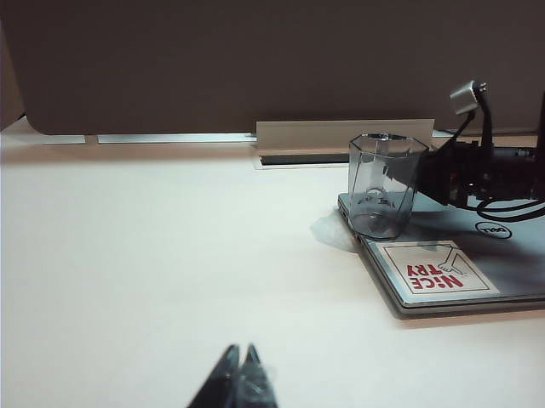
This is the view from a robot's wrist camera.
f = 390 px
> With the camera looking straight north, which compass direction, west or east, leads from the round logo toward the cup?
west
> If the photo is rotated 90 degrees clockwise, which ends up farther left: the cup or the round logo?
the round logo
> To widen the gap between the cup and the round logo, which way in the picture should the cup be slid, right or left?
left
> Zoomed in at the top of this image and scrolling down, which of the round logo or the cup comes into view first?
the cup
